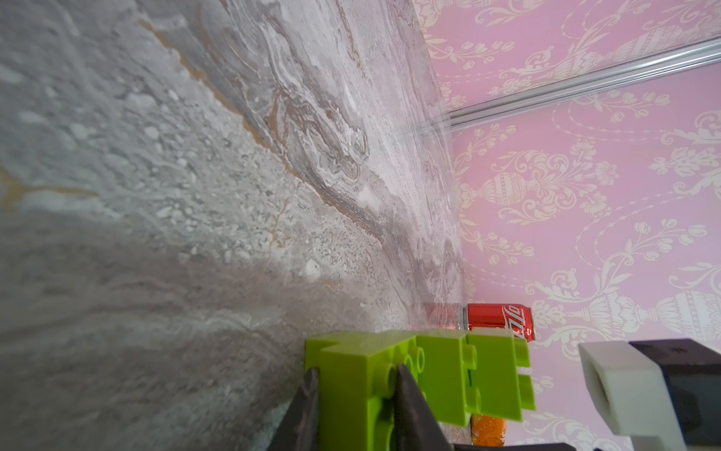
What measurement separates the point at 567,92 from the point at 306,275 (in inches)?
31.05

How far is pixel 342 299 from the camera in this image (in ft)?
0.47

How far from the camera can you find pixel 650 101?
0.58 metres

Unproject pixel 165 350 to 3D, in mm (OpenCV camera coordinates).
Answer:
(-50, 30, 68)

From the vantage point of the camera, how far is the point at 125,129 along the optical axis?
0.07 meters

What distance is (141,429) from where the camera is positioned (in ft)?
0.20

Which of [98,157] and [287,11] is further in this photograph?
[287,11]

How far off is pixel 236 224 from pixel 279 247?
0.02 m

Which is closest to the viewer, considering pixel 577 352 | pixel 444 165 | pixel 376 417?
pixel 376 417

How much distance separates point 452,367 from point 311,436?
7.3 centimetres

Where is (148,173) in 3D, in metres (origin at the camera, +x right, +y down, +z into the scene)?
(-0.055, -0.012, 0.069)

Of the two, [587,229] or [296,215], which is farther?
[587,229]

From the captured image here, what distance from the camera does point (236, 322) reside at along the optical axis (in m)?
0.09

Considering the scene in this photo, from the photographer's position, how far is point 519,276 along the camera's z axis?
2.080 ft

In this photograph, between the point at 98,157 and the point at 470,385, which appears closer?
the point at 98,157

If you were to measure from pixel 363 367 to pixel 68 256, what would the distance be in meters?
0.08

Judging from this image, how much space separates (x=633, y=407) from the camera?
115mm

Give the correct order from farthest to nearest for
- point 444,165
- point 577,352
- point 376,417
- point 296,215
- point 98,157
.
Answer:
point 577,352, point 444,165, point 296,215, point 376,417, point 98,157

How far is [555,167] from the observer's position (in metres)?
0.64

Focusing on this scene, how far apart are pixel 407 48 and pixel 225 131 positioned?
1.101 ft

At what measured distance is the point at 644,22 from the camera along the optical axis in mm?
500

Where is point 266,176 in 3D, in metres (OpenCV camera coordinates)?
(-0.037, -0.018, 0.106)

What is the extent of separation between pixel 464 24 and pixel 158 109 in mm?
585
